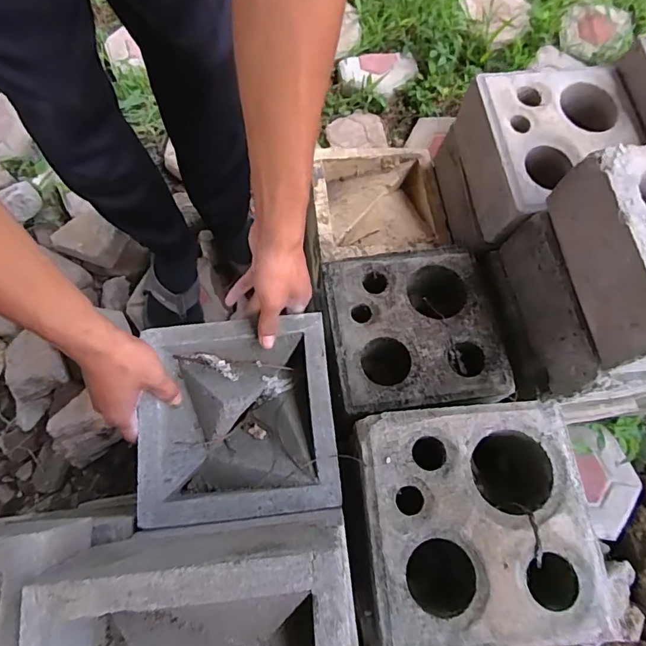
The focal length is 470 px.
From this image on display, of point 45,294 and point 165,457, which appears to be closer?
point 45,294

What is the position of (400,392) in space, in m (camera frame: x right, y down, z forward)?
(0.089, 0.079, 0.543)

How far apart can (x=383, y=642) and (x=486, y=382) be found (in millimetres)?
283

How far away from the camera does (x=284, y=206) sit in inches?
16.22

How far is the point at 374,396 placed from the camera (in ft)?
1.77

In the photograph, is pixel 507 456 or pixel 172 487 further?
pixel 507 456

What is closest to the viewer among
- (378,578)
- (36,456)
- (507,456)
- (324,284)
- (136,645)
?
(136,645)

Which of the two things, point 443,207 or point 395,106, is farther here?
point 395,106

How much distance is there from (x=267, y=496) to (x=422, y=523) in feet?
0.49

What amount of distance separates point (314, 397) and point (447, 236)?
0.35 metres

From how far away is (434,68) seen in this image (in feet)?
3.73

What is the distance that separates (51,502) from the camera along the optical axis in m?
0.89

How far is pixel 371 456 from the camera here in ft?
1.48

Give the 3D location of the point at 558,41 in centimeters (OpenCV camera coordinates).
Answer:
(61.9, -74.0, 120.2)

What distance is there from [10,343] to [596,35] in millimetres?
1575

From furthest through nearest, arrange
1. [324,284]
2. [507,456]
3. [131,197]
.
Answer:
[131,197] > [324,284] > [507,456]

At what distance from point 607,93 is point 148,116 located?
0.96 m

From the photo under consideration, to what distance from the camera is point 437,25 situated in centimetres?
113.7

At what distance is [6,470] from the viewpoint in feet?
2.99

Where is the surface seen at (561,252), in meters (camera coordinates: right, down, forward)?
(0.252, -0.075, 0.495)

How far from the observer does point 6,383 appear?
0.90 metres

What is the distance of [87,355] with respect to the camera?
0.41 meters

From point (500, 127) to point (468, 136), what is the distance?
0.208 feet
